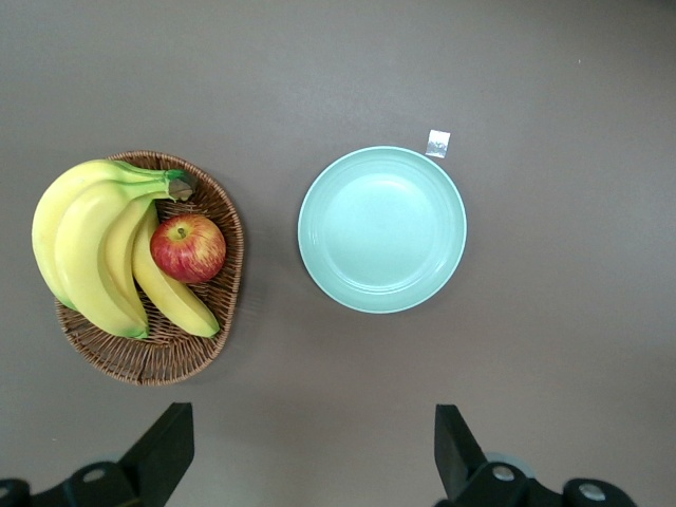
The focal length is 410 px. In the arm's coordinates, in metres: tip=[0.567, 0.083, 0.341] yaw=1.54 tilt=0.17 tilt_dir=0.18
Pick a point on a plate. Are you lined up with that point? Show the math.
Plate: pixel (383, 221)
Going straight down, the gripper lands at: (322, 239)
Offset right in the picture ≈ 0.075 m
Offset up in the picture ≈ 0.019 m
Picture right, in the arm's axes = (cos(yaw), sin(yaw)) = (cos(1.54), sin(1.54)) = (0.031, 1.000)
Picture up, in the arm's axes = (-sin(yaw), cos(yaw)) = (-1.000, 0.031)
Move = offset right × picture right + offset up × picture up = 0.075 × (0.031, 1.000) + 0.019 × (-1.000, 0.031) = (-0.017, 0.076) m
New position = tip + move = (0.567, 0.083) + (-0.017, 0.076) = (0.550, 0.159) m
Distance to move = √((-0.017)² + 0.076²) = 0.078 m
Lined up (within 0.02 m)? 0.078 ≥ 0.02, so no
